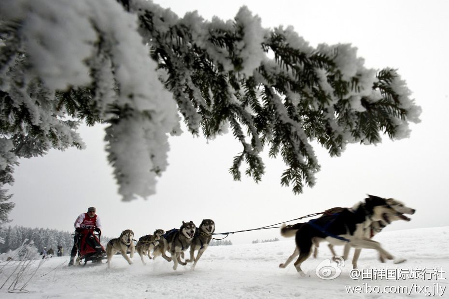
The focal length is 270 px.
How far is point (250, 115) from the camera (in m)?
1.904
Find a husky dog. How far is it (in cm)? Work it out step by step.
Location: (340, 229)
Edge pixels: (279, 265), (396, 211)
Size in pixels = √((396 - 279)² + (265 - 211)²) = 129 px
Actual size ≈ 154.9 cm
Distance = focal length × actual size / size in pixels = 270 × 154.9 / 129 = 324.2 cm
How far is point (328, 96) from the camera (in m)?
1.476
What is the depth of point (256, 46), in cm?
142.3
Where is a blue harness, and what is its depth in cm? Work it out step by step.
Location: (325, 227)
Edge pixels: (310, 220), (349, 240)
Size in pixels = √((349 - 310)² + (240 - 220)²) = 44 px
Actual size ≈ 55.0 cm
Distance = focal length × actual size / size in pixels = 270 × 55.0 / 44 = 337.5 cm
